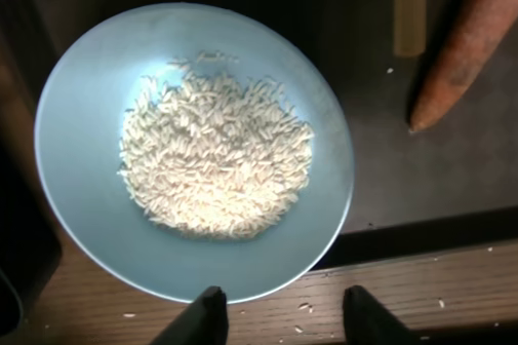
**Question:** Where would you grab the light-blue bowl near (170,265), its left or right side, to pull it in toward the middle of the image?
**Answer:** Right

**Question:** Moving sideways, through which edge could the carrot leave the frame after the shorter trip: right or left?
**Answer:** Right

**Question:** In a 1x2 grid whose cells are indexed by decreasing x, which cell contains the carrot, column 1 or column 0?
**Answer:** Column 0

